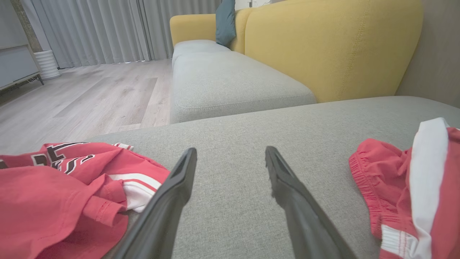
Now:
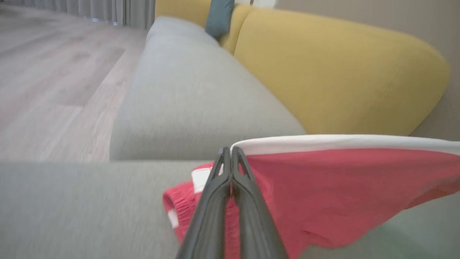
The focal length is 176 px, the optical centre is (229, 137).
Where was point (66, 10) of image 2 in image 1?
[104, 62]
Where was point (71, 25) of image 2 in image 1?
[112, 71]
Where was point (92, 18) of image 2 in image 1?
[125, 62]
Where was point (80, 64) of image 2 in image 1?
[129, 96]
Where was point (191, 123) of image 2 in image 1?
[218, 99]
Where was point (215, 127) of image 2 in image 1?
[235, 98]
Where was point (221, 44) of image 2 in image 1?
[232, 48]
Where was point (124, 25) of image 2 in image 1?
[150, 60]
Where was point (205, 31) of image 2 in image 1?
[217, 43]
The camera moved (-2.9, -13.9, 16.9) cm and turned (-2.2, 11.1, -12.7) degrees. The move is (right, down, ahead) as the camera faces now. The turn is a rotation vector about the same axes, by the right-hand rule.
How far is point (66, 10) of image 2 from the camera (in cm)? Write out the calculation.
Match in image 1: (104, 62)
Lens distortion: too large to triangulate
Estimated depth ≈ 240.4 cm
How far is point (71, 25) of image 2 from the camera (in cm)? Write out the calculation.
Match in image 1: (112, 71)
Lens distortion: too large to triangulate
Estimated depth ≈ 202.4 cm
